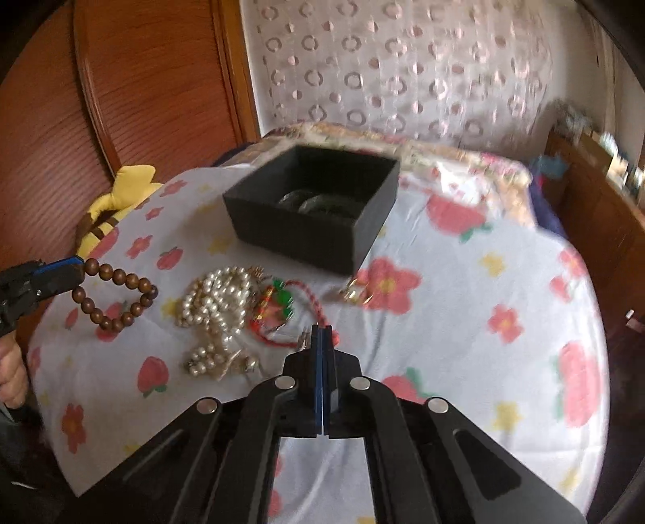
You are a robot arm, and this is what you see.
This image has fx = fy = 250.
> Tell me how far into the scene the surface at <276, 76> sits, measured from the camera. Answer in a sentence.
I'd say 1601 millimeters.
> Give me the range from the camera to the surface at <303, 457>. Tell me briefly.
Somewhere near 115 millimeters.
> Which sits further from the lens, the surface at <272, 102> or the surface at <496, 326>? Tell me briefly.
The surface at <272, 102>, I'd say.
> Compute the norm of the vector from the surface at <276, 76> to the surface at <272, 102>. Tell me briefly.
About 263 millimeters apart.
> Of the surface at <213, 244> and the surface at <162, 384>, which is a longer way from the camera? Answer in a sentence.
The surface at <213, 244> is more distant.
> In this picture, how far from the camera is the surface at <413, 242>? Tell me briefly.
Depth: 225 millimeters.
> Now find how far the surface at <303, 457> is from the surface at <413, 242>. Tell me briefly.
~201 millimeters
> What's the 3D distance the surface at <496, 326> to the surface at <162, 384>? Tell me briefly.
Close to 263 millimeters.
